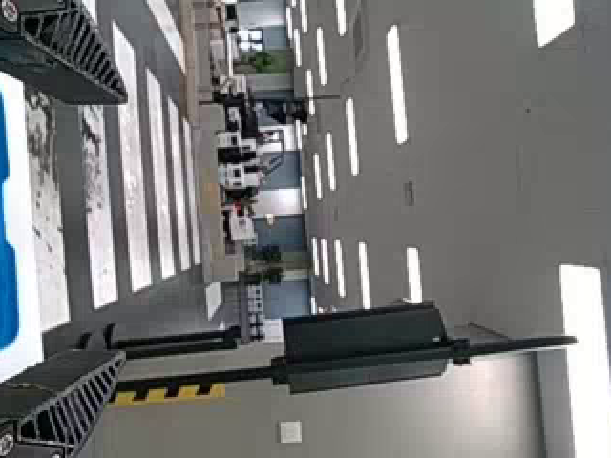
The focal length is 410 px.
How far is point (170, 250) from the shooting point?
179.72 inches

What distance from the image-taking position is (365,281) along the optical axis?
266.41 inches

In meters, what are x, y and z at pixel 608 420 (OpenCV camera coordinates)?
(1.438, 0.916, 2.053)

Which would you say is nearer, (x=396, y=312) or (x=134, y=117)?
(x=396, y=312)

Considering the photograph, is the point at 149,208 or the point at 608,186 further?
the point at 149,208

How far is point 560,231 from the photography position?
7.465 ft

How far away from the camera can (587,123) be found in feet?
6.62

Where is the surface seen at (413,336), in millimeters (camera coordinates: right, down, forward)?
(465, 469, 1826)

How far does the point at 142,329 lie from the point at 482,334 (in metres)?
2.65

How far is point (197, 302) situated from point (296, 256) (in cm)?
685.9

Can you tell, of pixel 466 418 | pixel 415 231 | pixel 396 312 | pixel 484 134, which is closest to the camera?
pixel 396 312

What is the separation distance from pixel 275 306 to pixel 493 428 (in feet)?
33.71

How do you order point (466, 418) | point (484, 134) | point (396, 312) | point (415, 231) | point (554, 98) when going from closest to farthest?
1. point (396, 312)
2. point (554, 98)
3. point (466, 418)
4. point (484, 134)
5. point (415, 231)

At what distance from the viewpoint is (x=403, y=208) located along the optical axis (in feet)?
15.84

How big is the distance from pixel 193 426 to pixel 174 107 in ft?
14.00

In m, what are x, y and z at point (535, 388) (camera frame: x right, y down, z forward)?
(1.395, 0.972, 2.591)

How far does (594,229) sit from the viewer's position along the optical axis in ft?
6.67

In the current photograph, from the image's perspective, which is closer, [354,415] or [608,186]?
[608,186]

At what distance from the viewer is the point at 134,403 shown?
2355 mm

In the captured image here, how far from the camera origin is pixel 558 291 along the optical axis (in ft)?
7.64

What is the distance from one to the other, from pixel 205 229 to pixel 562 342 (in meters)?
5.93

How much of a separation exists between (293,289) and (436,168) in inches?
363.02

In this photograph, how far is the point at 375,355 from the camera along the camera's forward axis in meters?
1.76
